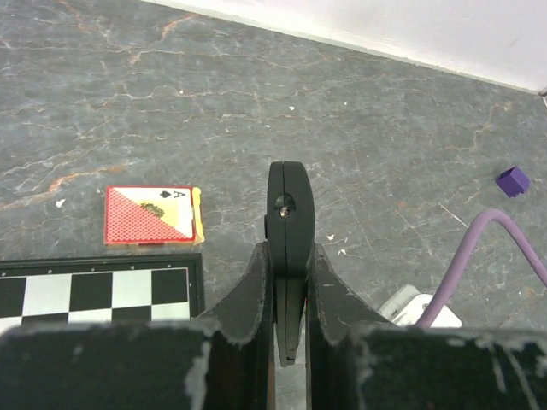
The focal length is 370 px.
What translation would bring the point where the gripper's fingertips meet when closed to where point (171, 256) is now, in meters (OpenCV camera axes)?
(-0.114, 0.035, 0.245)

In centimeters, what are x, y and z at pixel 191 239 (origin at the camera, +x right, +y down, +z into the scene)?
(-8.8, 3.8, 40.8)

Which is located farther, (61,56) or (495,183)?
(495,183)

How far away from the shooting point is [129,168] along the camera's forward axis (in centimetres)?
43.8

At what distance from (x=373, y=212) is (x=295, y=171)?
432 mm

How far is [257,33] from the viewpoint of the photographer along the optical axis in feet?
1.919

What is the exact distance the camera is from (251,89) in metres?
0.539

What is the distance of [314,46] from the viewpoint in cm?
61.5

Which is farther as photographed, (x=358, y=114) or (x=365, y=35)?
(x=365, y=35)

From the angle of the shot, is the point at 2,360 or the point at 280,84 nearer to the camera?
the point at 2,360

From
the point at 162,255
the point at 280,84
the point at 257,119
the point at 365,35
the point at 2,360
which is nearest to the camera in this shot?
the point at 2,360

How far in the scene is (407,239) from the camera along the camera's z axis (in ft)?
1.714

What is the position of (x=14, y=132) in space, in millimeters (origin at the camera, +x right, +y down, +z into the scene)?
(-279, -78, 415)

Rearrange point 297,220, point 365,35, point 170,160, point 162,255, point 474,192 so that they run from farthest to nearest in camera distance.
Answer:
point 365,35 > point 474,192 > point 170,160 > point 162,255 > point 297,220

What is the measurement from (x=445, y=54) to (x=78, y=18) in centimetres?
62.9

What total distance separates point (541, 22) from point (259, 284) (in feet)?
2.682

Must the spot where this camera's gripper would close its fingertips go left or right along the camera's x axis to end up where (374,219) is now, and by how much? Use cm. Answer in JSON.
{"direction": "right", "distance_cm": 13.7}

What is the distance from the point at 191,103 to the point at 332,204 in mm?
233

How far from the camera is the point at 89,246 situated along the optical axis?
1.289 feet

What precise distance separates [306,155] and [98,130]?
264 mm

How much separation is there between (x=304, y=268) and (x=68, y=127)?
418 millimetres

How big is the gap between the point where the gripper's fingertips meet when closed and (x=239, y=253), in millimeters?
296

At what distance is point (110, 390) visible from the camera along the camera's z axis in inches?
1.25

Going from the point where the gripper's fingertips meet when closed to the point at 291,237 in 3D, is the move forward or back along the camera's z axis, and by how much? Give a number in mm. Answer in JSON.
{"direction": "back", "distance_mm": 39}

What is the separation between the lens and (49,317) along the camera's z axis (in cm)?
34.1

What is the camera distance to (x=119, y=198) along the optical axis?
0.401 meters

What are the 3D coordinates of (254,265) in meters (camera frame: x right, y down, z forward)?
(-0.006, 0.019, 0.118)
